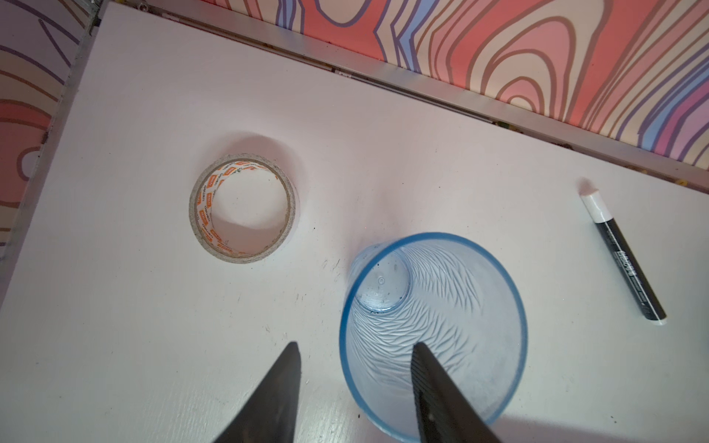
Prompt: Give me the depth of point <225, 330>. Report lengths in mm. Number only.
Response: 230

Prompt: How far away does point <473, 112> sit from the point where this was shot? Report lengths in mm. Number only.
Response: 279

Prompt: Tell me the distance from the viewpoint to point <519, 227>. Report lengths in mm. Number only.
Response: 260

